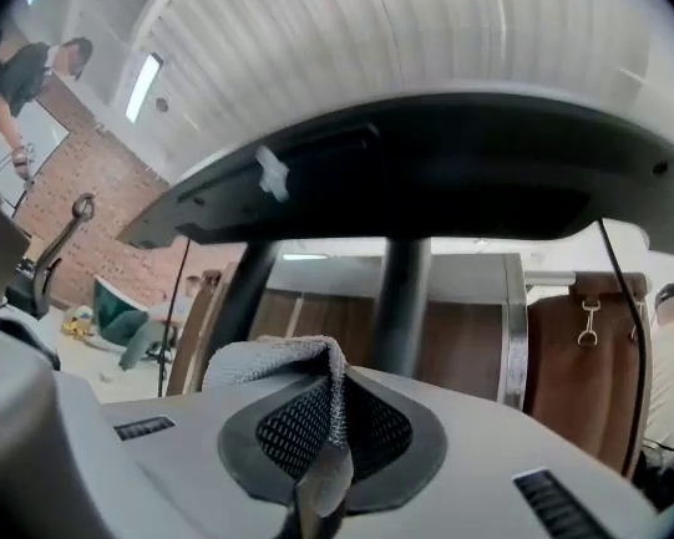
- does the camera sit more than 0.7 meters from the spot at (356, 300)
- no
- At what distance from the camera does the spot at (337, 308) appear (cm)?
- 34.4 centimeters
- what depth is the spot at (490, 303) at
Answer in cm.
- 20.8 centimeters
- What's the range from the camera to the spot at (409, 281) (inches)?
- 6.3 inches
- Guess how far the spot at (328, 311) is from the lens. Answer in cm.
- 34.9 centimeters
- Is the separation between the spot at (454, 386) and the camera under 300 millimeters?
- yes
